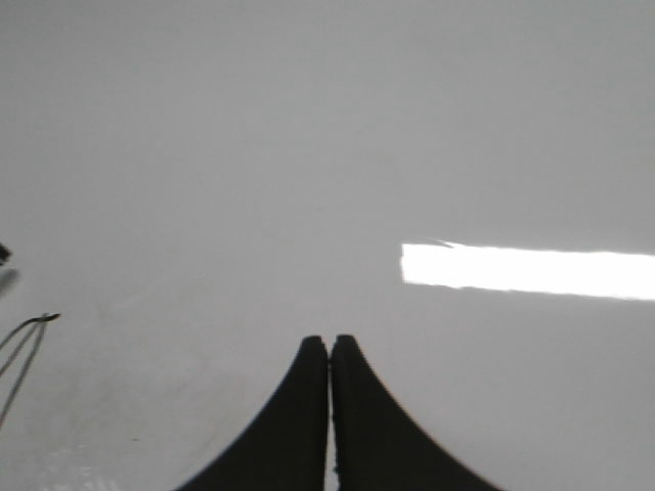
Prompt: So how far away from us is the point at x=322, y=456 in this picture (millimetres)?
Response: 73 mm

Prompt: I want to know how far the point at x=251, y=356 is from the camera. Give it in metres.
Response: 0.255 m

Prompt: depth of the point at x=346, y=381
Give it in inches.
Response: 3.6 in

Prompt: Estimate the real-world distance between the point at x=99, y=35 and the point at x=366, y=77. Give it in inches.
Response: 10.2 in

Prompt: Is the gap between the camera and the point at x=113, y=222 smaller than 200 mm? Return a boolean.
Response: False

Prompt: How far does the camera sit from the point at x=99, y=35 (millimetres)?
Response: 440 mm

